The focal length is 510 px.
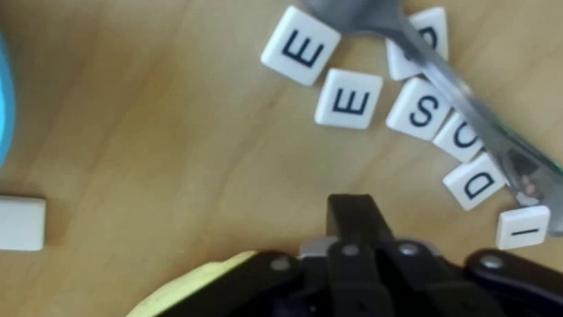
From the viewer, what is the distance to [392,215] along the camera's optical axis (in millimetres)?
196

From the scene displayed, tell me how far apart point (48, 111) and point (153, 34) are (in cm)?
3.9

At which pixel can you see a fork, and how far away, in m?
[459,94], 0.166 m

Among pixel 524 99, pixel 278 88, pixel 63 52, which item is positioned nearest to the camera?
pixel 63 52

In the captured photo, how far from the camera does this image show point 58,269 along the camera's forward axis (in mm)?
172

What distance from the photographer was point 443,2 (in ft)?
0.524

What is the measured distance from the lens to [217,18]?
14.5 cm

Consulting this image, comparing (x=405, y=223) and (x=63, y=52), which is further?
(x=405, y=223)

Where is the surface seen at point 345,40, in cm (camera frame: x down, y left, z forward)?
(-3.6, -2.0, 15.7)

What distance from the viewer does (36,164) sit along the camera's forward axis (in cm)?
15.2

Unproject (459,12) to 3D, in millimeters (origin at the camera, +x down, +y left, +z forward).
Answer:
(-46, -56, 163)

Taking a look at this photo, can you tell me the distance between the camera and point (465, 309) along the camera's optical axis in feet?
0.319

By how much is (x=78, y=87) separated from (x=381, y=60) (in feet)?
0.305

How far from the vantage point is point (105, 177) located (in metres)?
0.160

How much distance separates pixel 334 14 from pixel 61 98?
8.3cm

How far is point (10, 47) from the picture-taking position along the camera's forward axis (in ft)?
0.444
